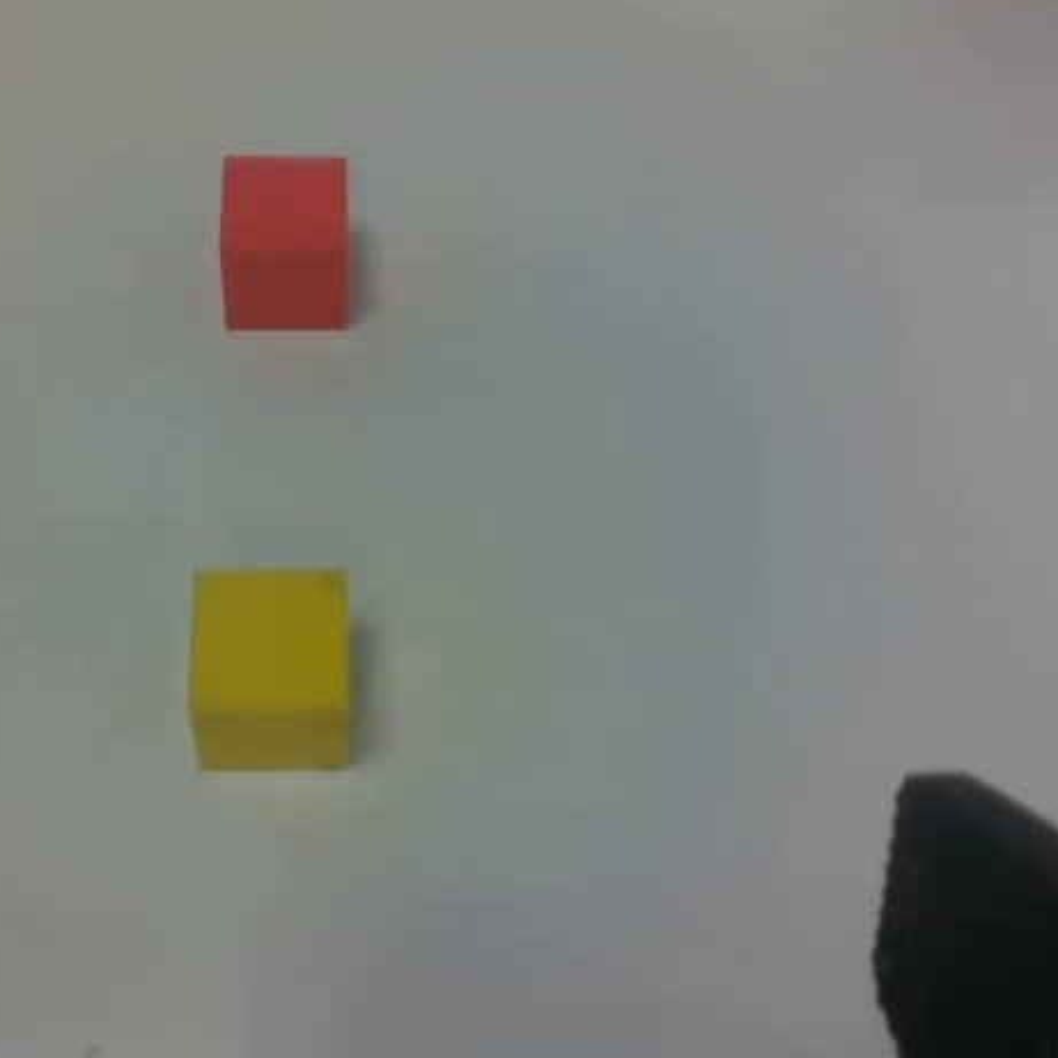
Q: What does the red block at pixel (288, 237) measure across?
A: 3.9 centimeters.
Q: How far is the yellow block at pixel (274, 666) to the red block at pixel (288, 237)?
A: 14.7 centimeters.
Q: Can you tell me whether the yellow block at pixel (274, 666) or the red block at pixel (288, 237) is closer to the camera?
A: The yellow block.
